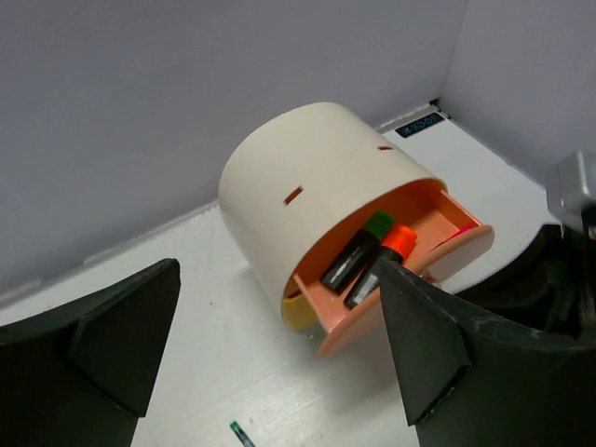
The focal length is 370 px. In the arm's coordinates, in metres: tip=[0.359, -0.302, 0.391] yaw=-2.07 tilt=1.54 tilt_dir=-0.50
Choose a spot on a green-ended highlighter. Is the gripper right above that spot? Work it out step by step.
Green-ended highlighter: pixel (354, 250)
Where the gripper would land: (302, 428)
Gap right in the picture ≈ 0.060 m
Gap up in the picture ≈ 0.132 m
Picture right, in the arm's axes = (cos(yaw), sin(yaw)) = (cos(-2.07), sin(-2.07)) = (-0.479, -0.878)
Picture up, in the arm's axes = (-sin(yaw), cos(yaw)) = (0.878, -0.479)
Move = gap right × picture right + gap up × picture up = 0.060 × (-0.479, -0.878) + 0.132 × (0.878, -0.479) = (0.087, -0.116) m
Target = tip + move = (0.359, -0.302) + (0.087, -0.116) = (0.446, -0.418) m
Distance to move = √(0.087² + (-0.116)²) = 0.145 m
Lined up (within 0.02 m)? 0.145 ≥ 0.02, so no
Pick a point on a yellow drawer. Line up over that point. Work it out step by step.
Yellow drawer: pixel (296, 313)
Where the gripper would land: (302, 428)
Gap right in the picture ≈ -0.001 m
Gap up in the picture ≈ 0.089 m
Picture right, in the arm's axes = (cos(yaw), sin(yaw)) = (cos(-2.07), sin(-2.07)) = (-0.479, -0.878)
Picture up, in the arm's axes = (-sin(yaw), cos(yaw)) = (0.878, -0.479)
Move = gap right × picture right + gap up × picture up = -0.001 × (-0.479, -0.878) + 0.089 × (0.878, -0.479) = (0.079, -0.042) m
Target = tip + move = (0.359, -0.302) + (0.079, -0.042) = (0.438, -0.344) m
Distance to move = √(0.079² + (-0.042)²) = 0.089 m
Already lined up (within 0.02 m)? 0.089 ≥ 0.02, so no
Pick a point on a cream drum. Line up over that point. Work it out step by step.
Cream drum: pixel (307, 177)
Where the gripper would land: (302, 428)
Gap right in the picture ≈ 0.015 m
Gap up in the picture ≈ 0.181 m
Picture right, in the arm's axes = (cos(yaw), sin(yaw)) = (cos(-2.07), sin(-2.07)) = (-0.479, -0.878)
Picture up, in the arm's axes = (-sin(yaw), cos(yaw)) = (0.878, -0.479)
Move = gap right × picture right + gap up × picture up = 0.015 × (-0.479, -0.878) + 0.181 × (0.878, -0.479) = (0.152, -0.100) m
Target = tip + move = (0.359, -0.302) + (0.152, -0.100) = (0.511, -0.402) m
Distance to move = √(0.152² + (-0.100)²) = 0.182 m
Already lined up (within 0.02 m)? 0.182 ≥ 0.02, so no
